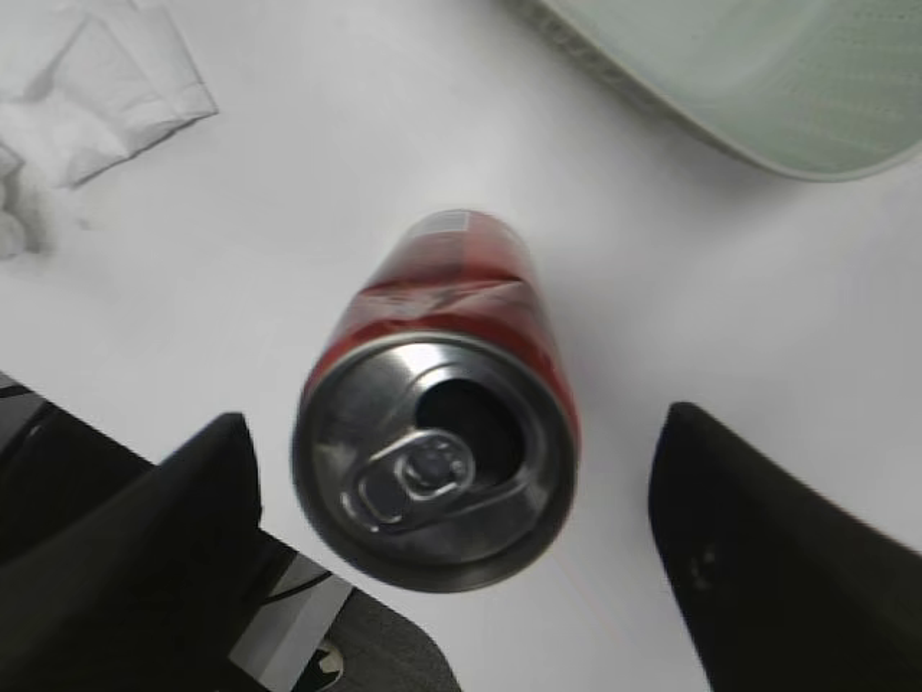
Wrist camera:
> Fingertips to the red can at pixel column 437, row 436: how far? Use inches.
0.3 in
